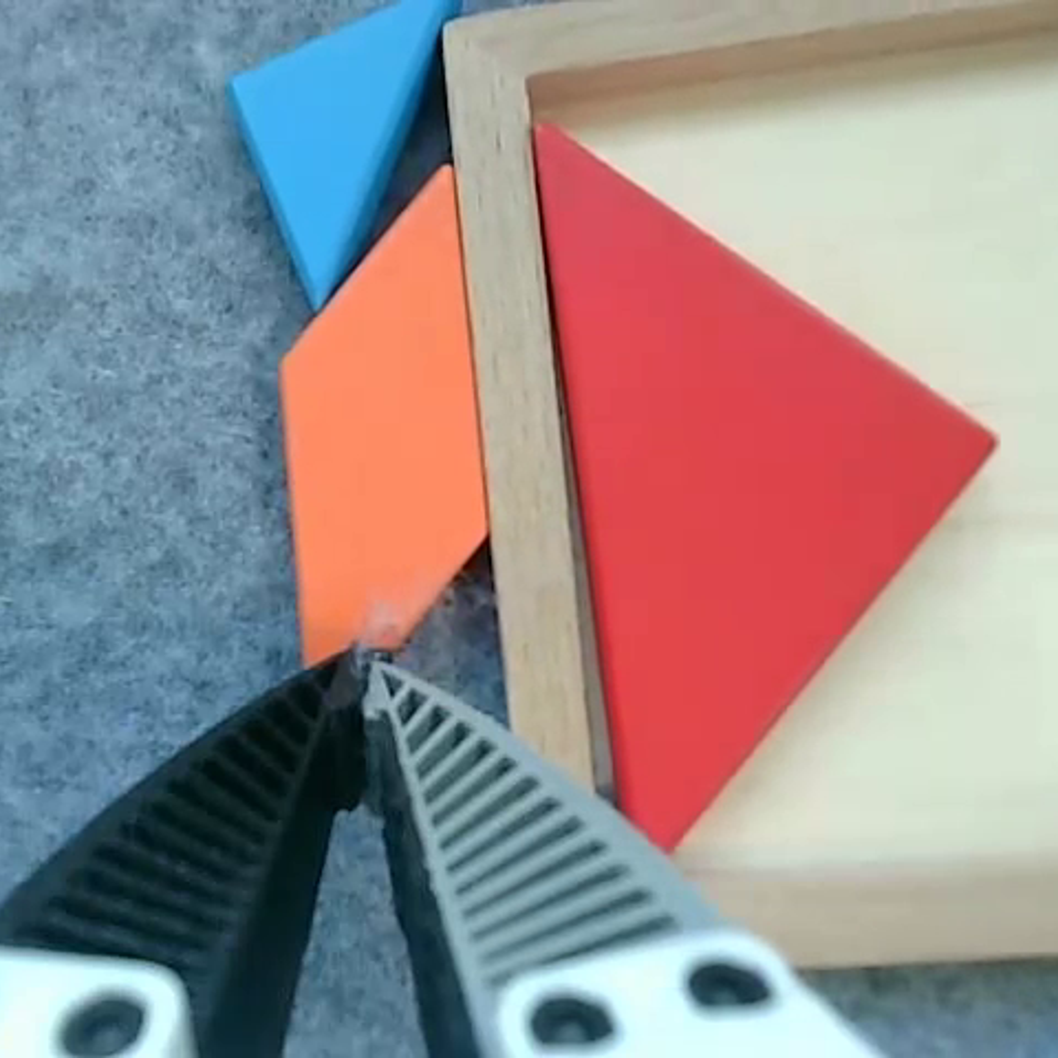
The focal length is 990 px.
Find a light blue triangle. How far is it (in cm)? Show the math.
Pixel: (336, 122)
Edges: (227, 86), (400, 158)
Size in the image = sqrt((400 - 227)^2 + (158 - 86)^2) = 187 px
Physical size ≈ 2.5 cm
Depth = focal length * physical size / size in the image = 990 * 2.5 / 187 = 13.2 cm
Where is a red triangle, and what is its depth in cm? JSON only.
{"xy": [732, 486], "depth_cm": 11.8}
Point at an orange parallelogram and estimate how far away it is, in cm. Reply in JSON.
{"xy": [382, 430], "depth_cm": 12.5}
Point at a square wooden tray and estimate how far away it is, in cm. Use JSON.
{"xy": [516, 419], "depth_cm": 12.3}
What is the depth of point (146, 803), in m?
0.093
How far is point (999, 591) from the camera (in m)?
0.122
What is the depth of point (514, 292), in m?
0.124
